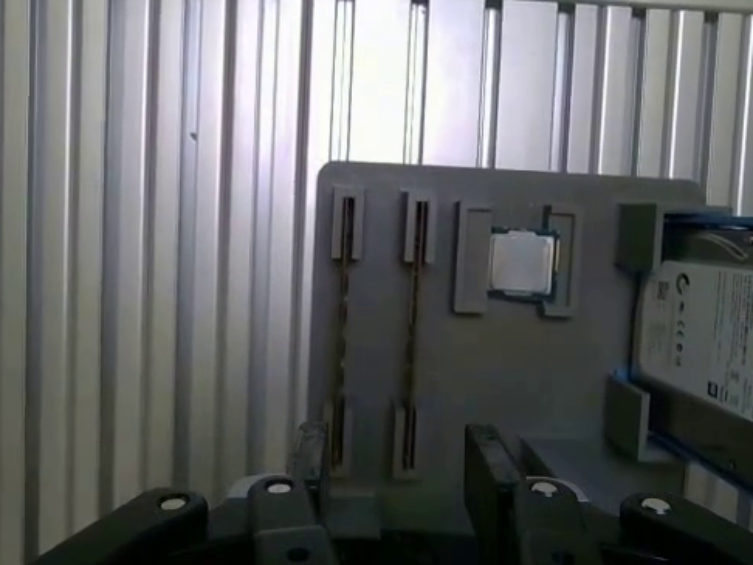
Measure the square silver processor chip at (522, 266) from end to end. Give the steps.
Physical span ~ 3.3 cm
Opposite edges: (522, 231), (522, 294)
Span in pixels = 294 - 231 = 63 px
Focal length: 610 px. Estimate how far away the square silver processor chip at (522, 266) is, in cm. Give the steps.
Depth = focal length * physical span / span in pixels = 610 * 3.3 / 63 = 32.0 cm
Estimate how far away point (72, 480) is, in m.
0.327
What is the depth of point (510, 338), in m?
0.325
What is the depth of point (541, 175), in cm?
32.0
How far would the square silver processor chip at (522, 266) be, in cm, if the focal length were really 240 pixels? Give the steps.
Depth = focal length * physical span / span in pixels = 240 * 3.3 / 63 = 12.6 cm
